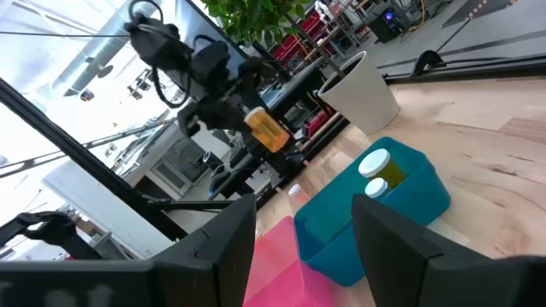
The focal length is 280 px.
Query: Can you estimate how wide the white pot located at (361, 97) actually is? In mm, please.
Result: ~136mm
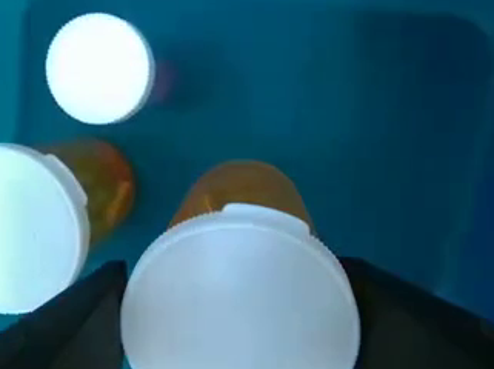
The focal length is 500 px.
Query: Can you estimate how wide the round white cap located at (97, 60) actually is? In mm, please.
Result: ~26mm
